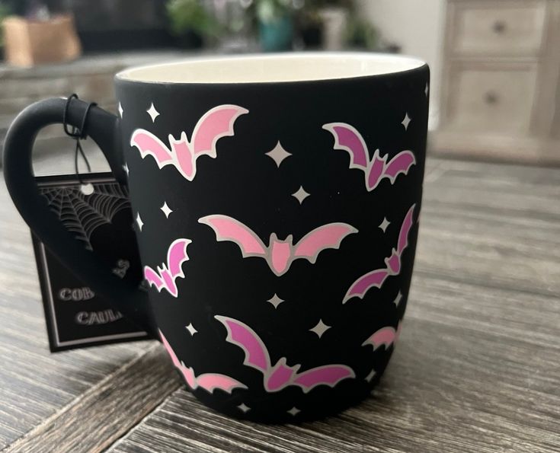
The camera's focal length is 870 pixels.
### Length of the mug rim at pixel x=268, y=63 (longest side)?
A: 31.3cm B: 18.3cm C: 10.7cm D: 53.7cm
C: 10.7cm

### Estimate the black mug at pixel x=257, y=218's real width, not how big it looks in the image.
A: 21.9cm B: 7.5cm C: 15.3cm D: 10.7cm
D: 10.7cm

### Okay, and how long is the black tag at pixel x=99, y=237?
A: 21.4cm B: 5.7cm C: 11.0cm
B: 5.7cm

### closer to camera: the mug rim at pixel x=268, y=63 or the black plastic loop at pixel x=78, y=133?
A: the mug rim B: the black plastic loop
B: the black plastic loop

